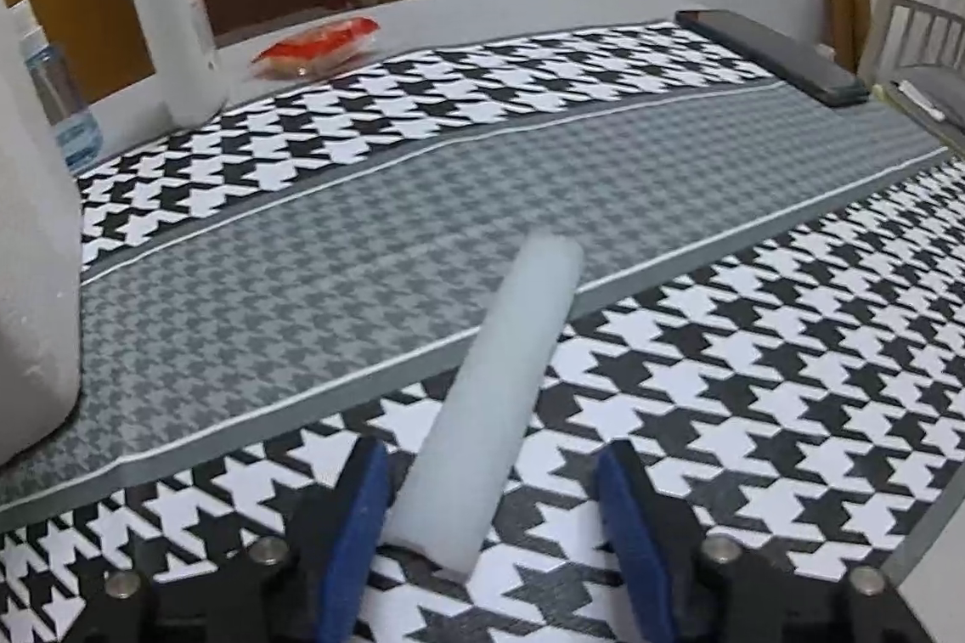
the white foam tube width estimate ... 0.022 m
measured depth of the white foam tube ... 0.110 m
